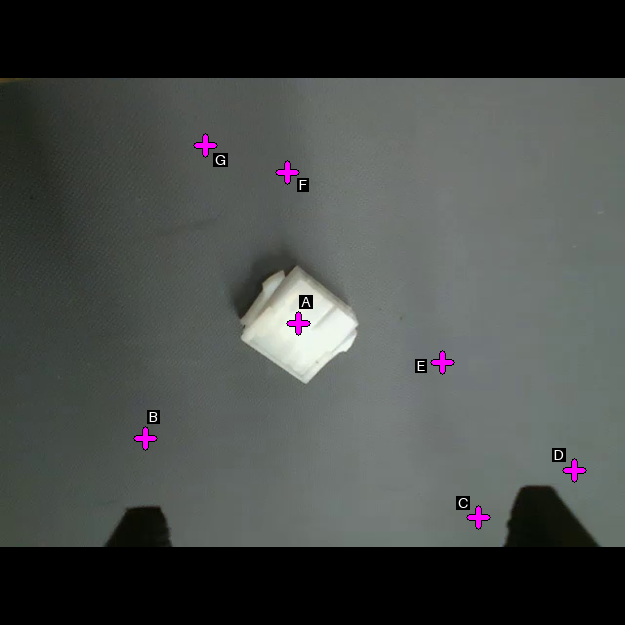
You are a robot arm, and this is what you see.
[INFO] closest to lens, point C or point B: point B
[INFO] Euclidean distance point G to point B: 9.3 centimetres
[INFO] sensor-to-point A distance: 16.7 centimetres
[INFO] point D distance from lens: 22.5 centimetres
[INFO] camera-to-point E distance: 19.4 centimetres
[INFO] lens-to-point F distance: 15.9 centimetres
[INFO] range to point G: 15.3 centimetres
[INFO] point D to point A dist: 13.0 centimetres
